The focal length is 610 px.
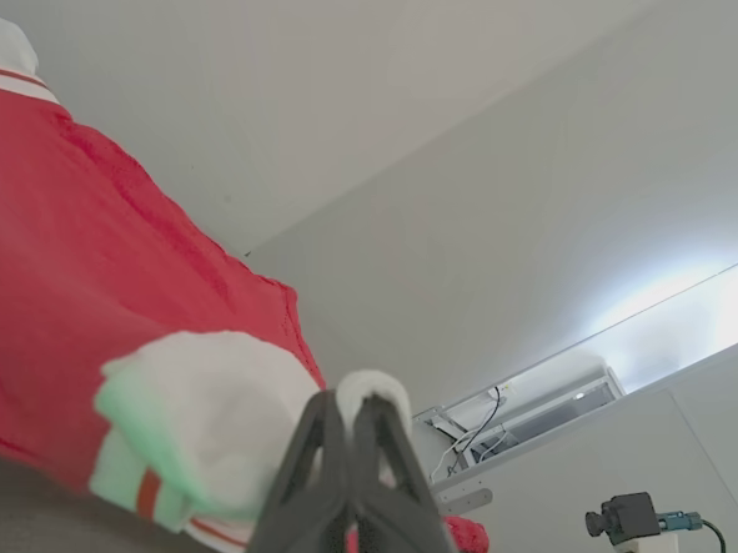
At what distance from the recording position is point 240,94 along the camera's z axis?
664 millimetres

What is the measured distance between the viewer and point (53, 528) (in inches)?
8.45

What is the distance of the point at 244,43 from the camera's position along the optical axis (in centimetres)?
61.8

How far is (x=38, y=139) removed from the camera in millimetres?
311

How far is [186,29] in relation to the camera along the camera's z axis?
1.946 feet

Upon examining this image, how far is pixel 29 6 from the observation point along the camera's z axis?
1.745 ft

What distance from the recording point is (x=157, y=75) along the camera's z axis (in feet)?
2.048

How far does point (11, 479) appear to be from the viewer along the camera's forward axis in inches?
8.20
